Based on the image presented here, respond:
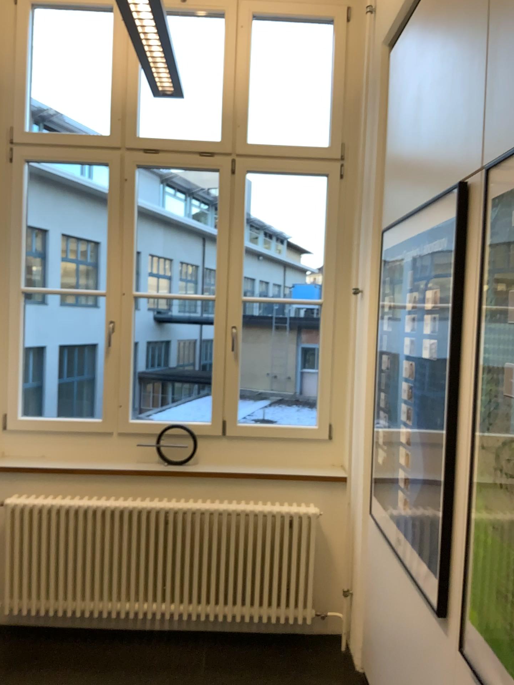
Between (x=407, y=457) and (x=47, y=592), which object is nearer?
(x=407, y=457)

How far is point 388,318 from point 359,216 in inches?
33.8

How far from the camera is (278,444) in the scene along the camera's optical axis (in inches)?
131

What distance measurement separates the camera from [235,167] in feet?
10.7

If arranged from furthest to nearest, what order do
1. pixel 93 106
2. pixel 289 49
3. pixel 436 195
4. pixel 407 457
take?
pixel 93 106 > pixel 289 49 > pixel 407 457 > pixel 436 195

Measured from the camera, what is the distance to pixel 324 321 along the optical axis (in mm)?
3335

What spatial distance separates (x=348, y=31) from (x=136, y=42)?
5.11 ft

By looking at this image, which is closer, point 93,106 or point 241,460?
point 241,460

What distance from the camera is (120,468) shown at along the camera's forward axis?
10.4 feet

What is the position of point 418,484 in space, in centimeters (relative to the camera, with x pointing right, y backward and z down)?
(54, -194, 48)

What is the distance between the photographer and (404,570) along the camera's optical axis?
208 centimetres

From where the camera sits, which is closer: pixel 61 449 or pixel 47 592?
pixel 47 592

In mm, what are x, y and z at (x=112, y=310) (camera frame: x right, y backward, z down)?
(-822, -3268, -183)

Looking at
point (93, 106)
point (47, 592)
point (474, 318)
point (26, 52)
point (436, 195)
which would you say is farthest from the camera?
point (93, 106)

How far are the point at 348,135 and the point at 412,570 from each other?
7.50 feet

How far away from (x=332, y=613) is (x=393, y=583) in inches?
36.4

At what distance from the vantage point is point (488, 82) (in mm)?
1519

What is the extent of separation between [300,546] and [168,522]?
0.70 m

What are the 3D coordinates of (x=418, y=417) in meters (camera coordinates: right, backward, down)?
(0.55, -1.98, 0.26)

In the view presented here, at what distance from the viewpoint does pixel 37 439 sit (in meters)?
3.25

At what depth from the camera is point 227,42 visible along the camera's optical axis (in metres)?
3.18

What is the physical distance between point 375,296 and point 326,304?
735 millimetres

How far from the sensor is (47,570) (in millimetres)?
2977
